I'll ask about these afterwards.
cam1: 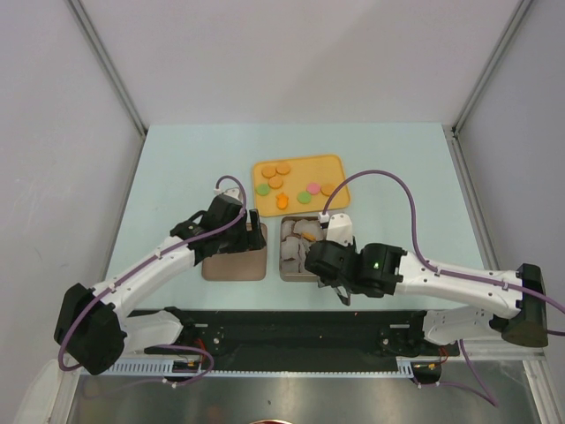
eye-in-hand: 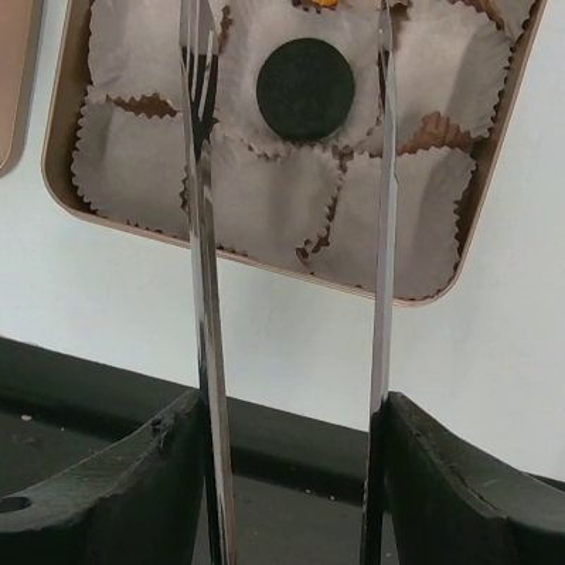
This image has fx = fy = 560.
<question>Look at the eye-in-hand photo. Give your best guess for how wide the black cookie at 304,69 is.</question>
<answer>4.5 cm</answer>
